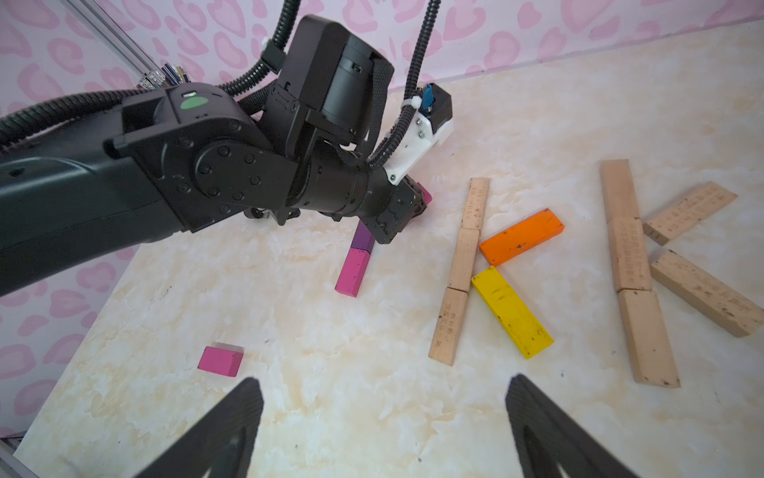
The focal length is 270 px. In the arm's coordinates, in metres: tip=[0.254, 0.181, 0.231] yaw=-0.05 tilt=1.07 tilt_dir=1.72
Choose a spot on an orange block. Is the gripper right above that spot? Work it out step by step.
Orange block: pixel (522, 236)
Going straight down, the gripper lands at: (453, 415)
Gap right in the picture ≈ 0.103 m
Gap up in the picture ≈ 0.165 m
Picture right, in the arm's axes = (cos(yaw), sin(yaw)) = (cos(-0.05), sin(-0.05)) = (0.999, -0.050)
Picture up, in the arm's axes = (-sin(yaw), cos(yaw)) = (0.050, 0.999)
Move = gap right × picture right + gap up × picture up = 0.103 × (0.999, -0.050) + 0.165 × (0.050, 0.999) = (0.111, 0.160) m
Target = tip + move = (0.254, 0.181) + (0.111, 0.160) = (0.365, 0.341) m
Distance to move = √(0.111² + 0.160²) = 0.195 m
Lined up (within 0.02 m)? 0.195 ≥ 0.02, so no
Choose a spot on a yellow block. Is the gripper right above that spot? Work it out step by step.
Yellow block: pixel (511, 317)
Going straight down, the gripper lands at: (453, 415)
Gap right in the picture ≈ 0.071 m
Gap up in the picture ≈ 0.081 m
Picture right, in the arm's axes = (cos(yaw), sin(yaw)) = (cos(-0.05), sin(-0.05)) = (0.999, -0.050)
Picture up, in the arm's axes = (-sin(yaw), cos(yaw)) = (0.050, 0.999)
Move = gap right × picture right + gap up × picture up = 0.071 × (0.999, -0.050) + 0.081 × (0.050, 0.999) = (0.075, 0.077) m
Target = tip + move = (0.254, 0.181) + (0.075, 0.077) = (0.329, 0.258) m
Distance to move = √(0.075² + 0.077²) = 0.107 m
Lined up (within 0.02 m)? 0.107 ≥ 0.02, so no
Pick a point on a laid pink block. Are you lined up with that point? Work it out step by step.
Laid pink block: pixel (353, 272)
Going straight down, the gripper lands at: (453, 415)
Gap right in the picture ≈ -0.110 m
Gap up in the picture ≈ 0.154 m
Picture right, in the arm's axes = (cos(yaw), sin(yaw)) = (cos(-0.05), sin(-0.05)) = (0.999, -0.050)
Picture up, in the arm's axes = (-sin(yaw), cos(yaw)) = (0.050, 0.999)
Move = gap right × picture right + gap up × picture up = -0.110 × (0.999, -0.050) + 0.154 × (0.050, 0.999) = (-0.102, 0.159) m
Target = tip + move = (0.254, 0.181) + (-0.102, 0.159) = (0.152, 0.340) m
Distance to move = √((-0.102)² + 0.159²) = 0.189 m
Lined up (within 0.02 m)? 0.189 ≥ 0.02, so no
